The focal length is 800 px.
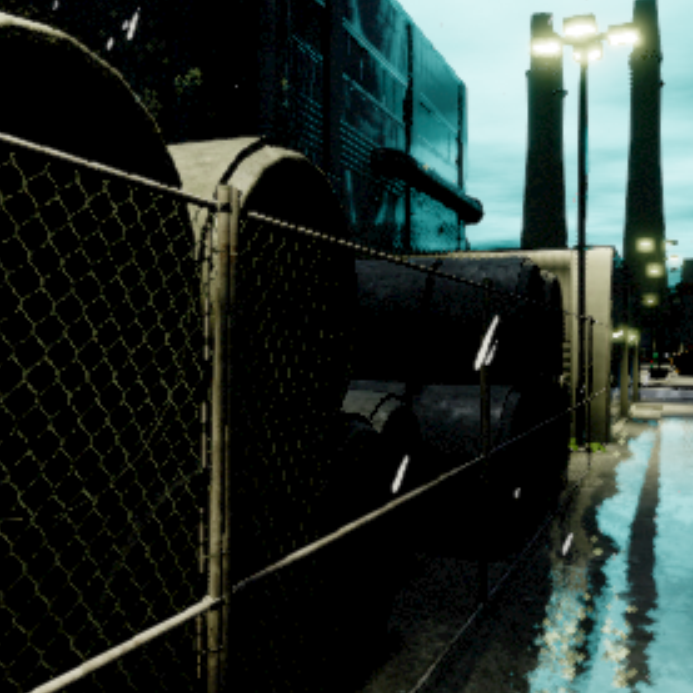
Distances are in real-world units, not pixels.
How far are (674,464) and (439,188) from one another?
693 inches

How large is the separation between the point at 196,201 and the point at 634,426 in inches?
985

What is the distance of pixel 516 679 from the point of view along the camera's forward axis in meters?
6.18

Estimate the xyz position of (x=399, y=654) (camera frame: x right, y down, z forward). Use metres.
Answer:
(0.42, 2.46, 6.55)

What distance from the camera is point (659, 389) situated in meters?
51.7

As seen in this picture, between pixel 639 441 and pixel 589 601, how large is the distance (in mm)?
15286

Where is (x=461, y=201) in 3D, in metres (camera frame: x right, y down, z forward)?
(5.00, -6.38, 34.78)

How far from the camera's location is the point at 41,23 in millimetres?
2979

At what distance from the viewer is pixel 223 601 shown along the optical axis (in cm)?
325

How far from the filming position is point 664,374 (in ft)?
188

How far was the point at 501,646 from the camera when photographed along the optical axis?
6.80m

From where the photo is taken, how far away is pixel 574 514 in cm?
1213

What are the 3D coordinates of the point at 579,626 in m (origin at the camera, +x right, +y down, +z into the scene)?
(2.09, 2.51, 7.40)

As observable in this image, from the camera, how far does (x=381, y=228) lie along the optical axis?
28774 mm

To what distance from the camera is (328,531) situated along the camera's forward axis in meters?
6.98
